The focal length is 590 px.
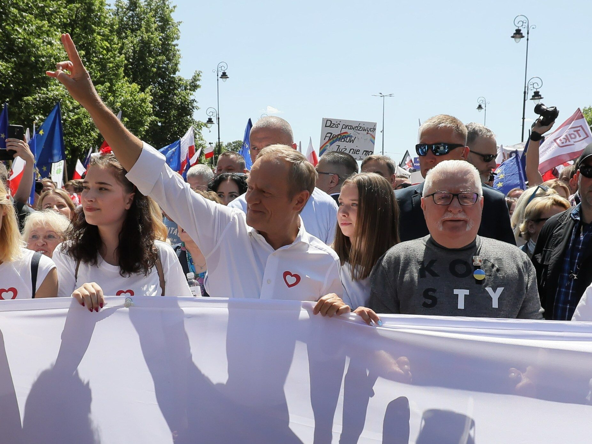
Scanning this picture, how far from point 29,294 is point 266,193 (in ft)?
4.28

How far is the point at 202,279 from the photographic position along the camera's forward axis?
460 cm

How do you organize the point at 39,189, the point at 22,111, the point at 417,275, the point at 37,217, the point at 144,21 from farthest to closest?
the point at 144,21 > the point at 22,111 > the point at 39,189 > the point at 37,217 > the point at 417,275

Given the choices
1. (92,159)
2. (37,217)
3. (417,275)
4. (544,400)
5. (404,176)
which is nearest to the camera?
(544,400)

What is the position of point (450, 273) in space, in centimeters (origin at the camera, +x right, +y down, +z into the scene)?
(68, 23, 260)

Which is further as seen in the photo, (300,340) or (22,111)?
(22,111)

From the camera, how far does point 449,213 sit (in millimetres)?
2650

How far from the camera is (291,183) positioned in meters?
2.58

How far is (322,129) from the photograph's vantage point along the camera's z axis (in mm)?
10508

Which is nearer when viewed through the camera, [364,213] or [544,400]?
[544,400]

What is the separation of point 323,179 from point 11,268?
3512mm

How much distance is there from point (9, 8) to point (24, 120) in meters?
3.72

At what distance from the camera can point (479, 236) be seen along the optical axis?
110 inches

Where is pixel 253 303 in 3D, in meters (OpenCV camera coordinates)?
(-0.18, 0.34, 2.45)

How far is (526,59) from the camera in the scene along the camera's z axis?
21031mm

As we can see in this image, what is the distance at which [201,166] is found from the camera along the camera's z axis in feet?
24.9

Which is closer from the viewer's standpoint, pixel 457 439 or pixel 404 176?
pixel 457 439

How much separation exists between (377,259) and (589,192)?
1319mm

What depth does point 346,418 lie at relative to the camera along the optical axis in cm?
230

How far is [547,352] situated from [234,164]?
18.3 ft

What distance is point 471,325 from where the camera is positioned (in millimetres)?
2307

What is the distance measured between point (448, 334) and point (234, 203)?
1.78 m

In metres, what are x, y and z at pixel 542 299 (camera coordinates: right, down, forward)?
(1.45, 0.46, 3.49)
